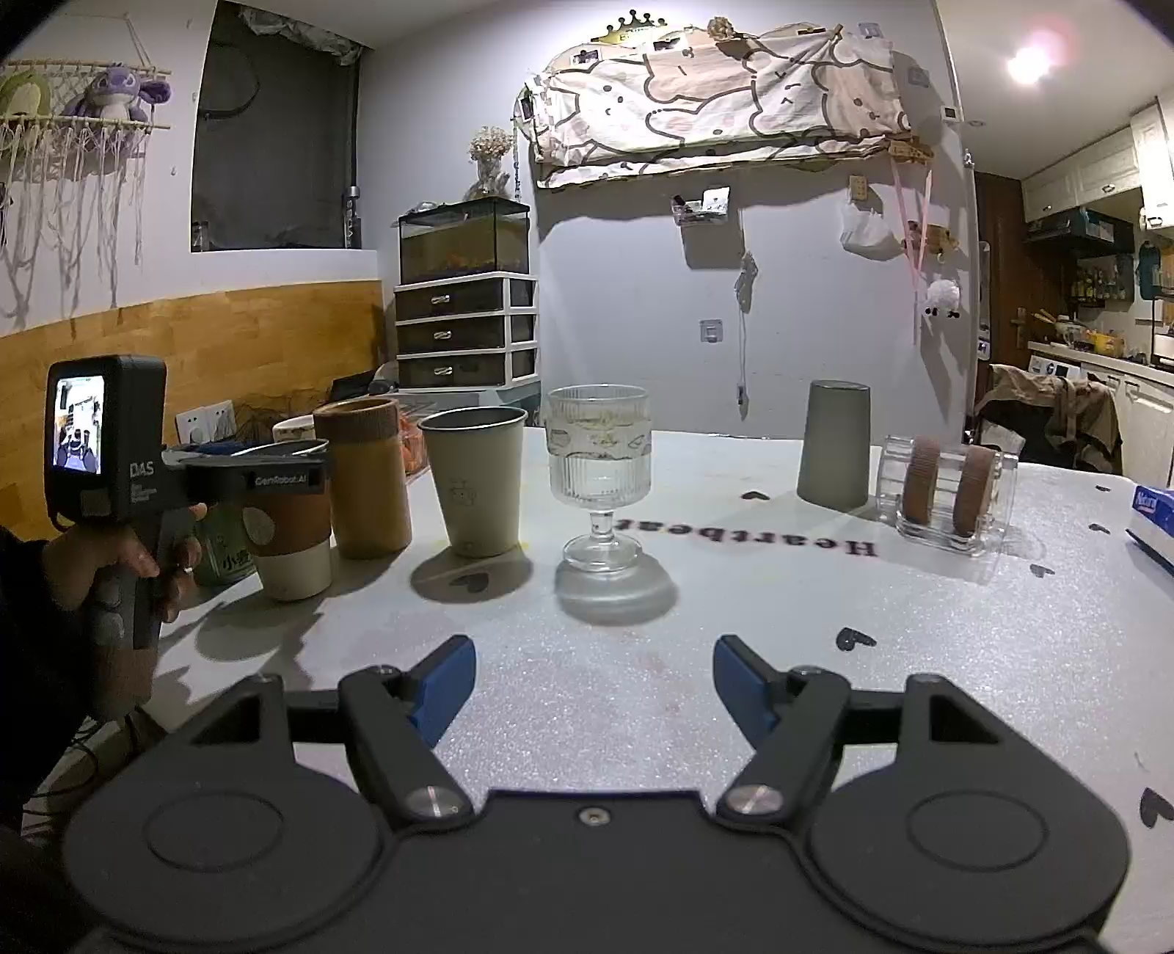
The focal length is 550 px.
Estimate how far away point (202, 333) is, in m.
0.982
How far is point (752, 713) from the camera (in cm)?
10.2
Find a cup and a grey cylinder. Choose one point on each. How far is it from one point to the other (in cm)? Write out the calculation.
Cup: at (475, 445), depth: about 37.2 cm
Grey cylinder: at (833, 472), depth: about 48.2 cm
Difference across the image: about 30.8 cm
Depth difference = 48.2 - 37.2 = 11.0 cm
Total distance = sqrt(difference across the image^2 + depth difference^2) = sqrt(30.8^2 + 11.0^2) = 32.7 cm
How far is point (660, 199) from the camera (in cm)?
119.3
